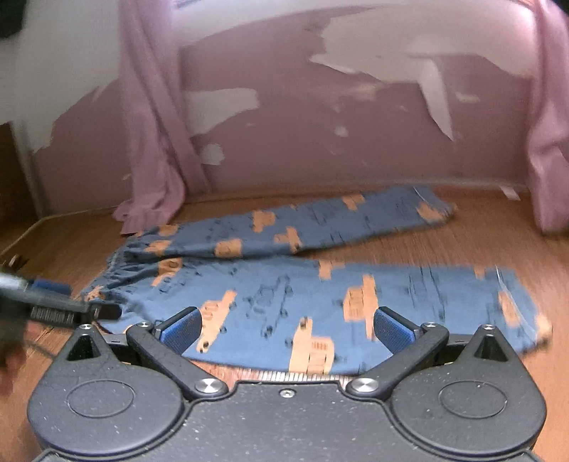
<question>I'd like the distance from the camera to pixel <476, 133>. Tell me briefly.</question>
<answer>21.6 inches, roughly.</answer>
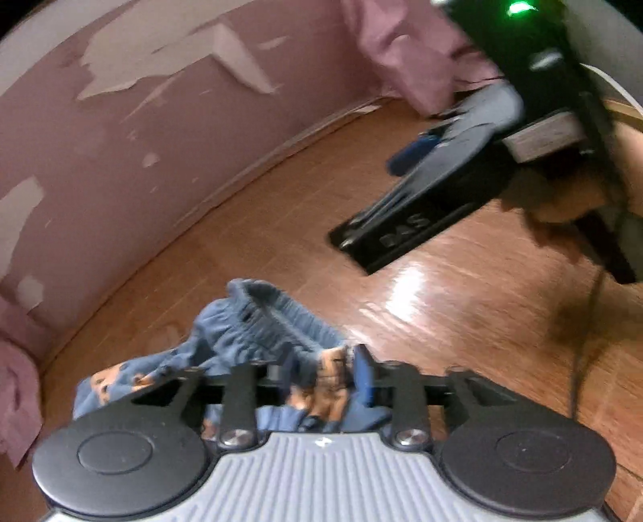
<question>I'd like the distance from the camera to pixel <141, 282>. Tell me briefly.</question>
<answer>15.0 inches, roughly.</answer>
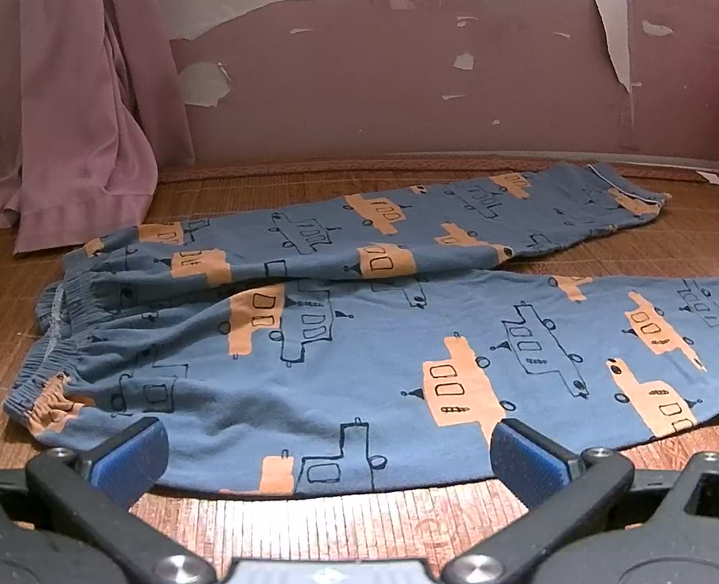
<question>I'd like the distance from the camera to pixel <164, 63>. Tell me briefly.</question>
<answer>23.2 inches, roughly.</answer>
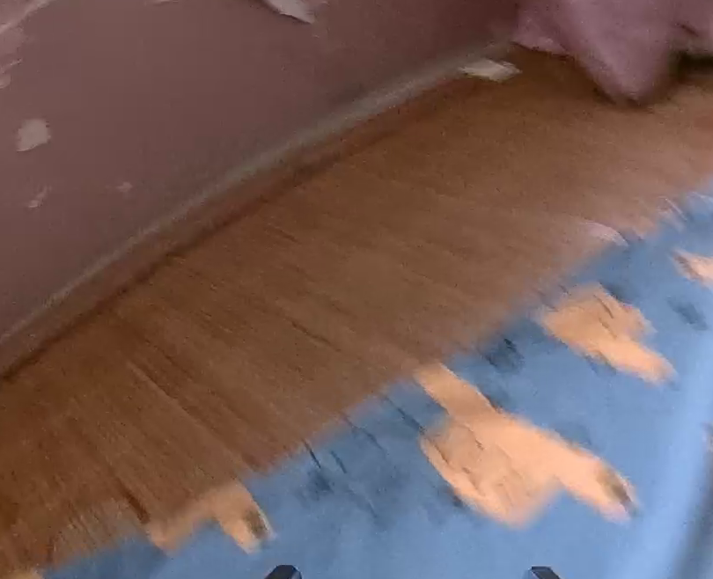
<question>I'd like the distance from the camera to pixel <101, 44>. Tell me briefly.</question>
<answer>21.2 inches, roughly.</answer>
